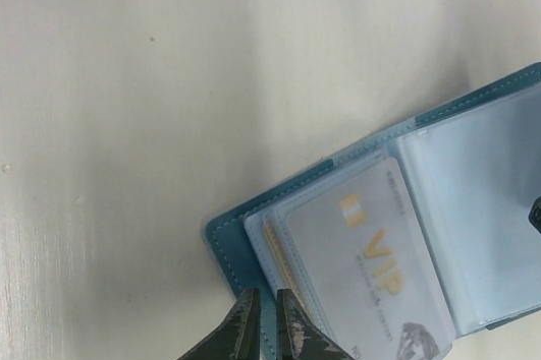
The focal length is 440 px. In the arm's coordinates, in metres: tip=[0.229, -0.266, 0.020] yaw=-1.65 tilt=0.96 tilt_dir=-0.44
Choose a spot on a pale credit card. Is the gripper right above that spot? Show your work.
Pale credit card: at (352, 228)
Where the gripper would land: (253, 295)
Gap right in the picture: about 0.033 m
Gap up in the picture: about 0.025 m
Picture right, in the arm's axes = (cos(yaw), sin(yaw)) = (cos(-1.65), sin(-1.65)) = (-0.079, -0.997)
Picture up, in the arm's axes = (-sin(yaw), cos(yaw)) = (0.997, -0.079)
Move = gap right * picture right + gap up * picture up = 0.033 * (-0.079, -0.997) + 0.025 * (0.997, -0.079) = (0.022, -0.035) m
New position = tip + move = (0.229, -0.266) + (0.022, -0.035) = (0.251, -0.301) m
Distance to move = sqrt(0.022^2 + (-0.035)^2) = 0.041 m
Lined up (within 0.02 m)? 0.041 >= 0.02, so no
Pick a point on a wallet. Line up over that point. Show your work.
Wallet: at (391, 233)
Where the gripper would land: (253, 295)
Gap right in the picture: about 0.051 m
Gap up in the picture: about 0.022 m
Picture right, in the arm's axes = (cos(yaw), sin(yaw)) = (cos(-1.65), sin(-1.65)) = (-0.079, -0.997)
Picture up, in the arm's axes = (-sin(yaw), cos(yaw)) = (0.997, -0.079)
Move = gap right * picture right + gap up * picture up = 0.051 * (-0.079, -0.997) + 0.022 * (0.997, -0.079) = (0.018, -0.053) m
New position = tip + move = (0.229, -0.266) + (0.018, -0.053) = (0.247, -0.319) m
Distance to move = sqrt(0.018^2 + (-0.053)^2) = 0.056 m
Lined up before the move (within 0.02 m)? 0.056 >= 0.02, so no
